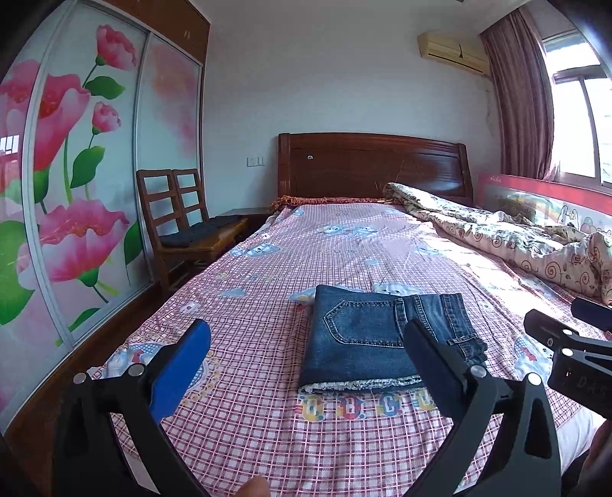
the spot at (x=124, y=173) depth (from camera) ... 1.072 metres
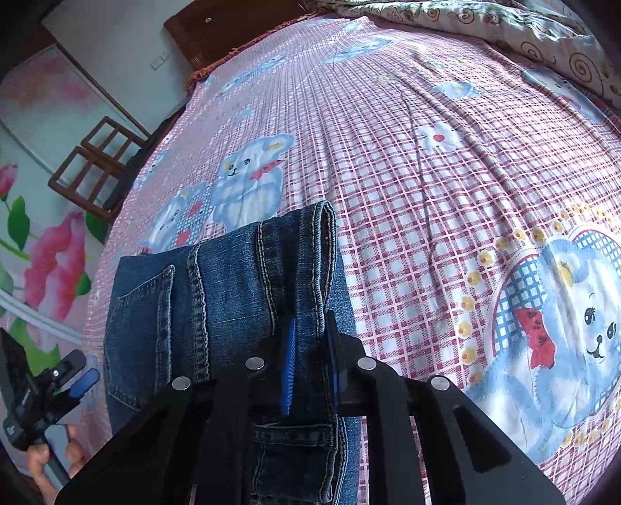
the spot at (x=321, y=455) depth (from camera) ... 0.085 metres
